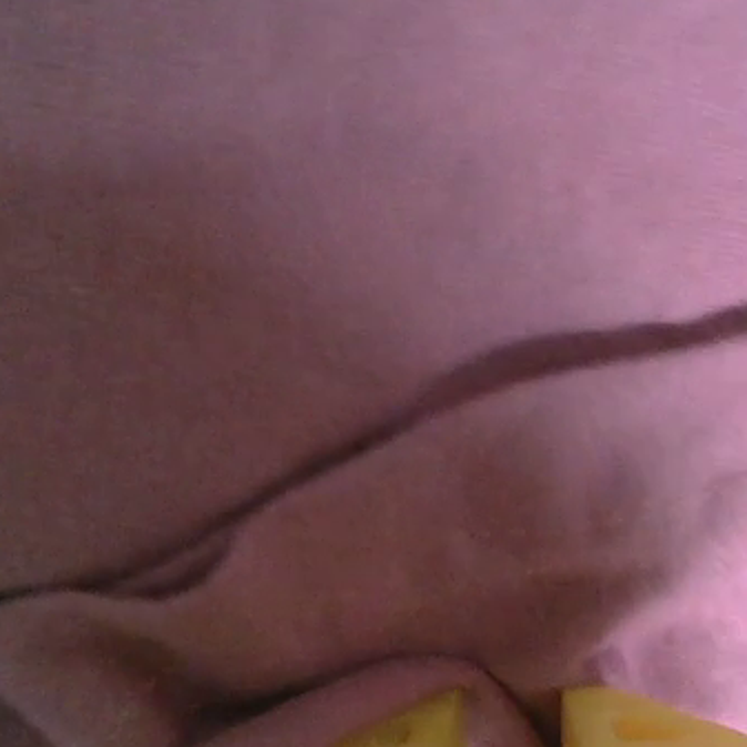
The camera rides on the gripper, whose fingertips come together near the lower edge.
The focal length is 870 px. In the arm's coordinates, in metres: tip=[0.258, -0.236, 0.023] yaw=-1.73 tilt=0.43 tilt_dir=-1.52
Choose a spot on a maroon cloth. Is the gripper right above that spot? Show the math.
Maroon cloth: pixel (513, 320)
Where the gripper would land: (514, 722)
Error right in the picture: about 0.003 m
Error up in the picture: about 0.044 m
Picture right, in the arm's axes = (cos(yaw), sin(yaw)) = (cos(-1.73), sin(-1.73)) = (-0.159, -0.987)
Picture up, in the arm's axes = (-sin(yaw), cos(yaw)) = (0.987, -0.159)
Move = error right * picture right + error up * picture up = 0.003 * (-0.159, -0.987) + 0.044 * (0.987, -0.159) = (0.043, -0.010) m
Target = tip + move = (0.258, -0.236) + (0.043, -0.010) = (0.301, -0.246) m
Distance to move = sqrt(0.043^2 + (-0.010)^2) = 0.044 m
Lined up (within 0.02 m)? 0.044 >= 0.02, so no
